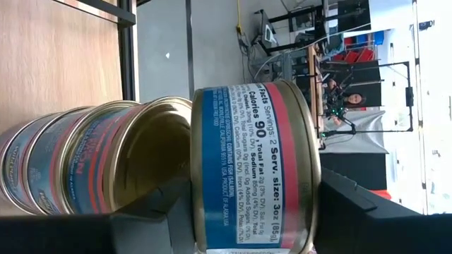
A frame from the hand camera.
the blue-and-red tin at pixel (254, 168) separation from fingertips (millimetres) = 31
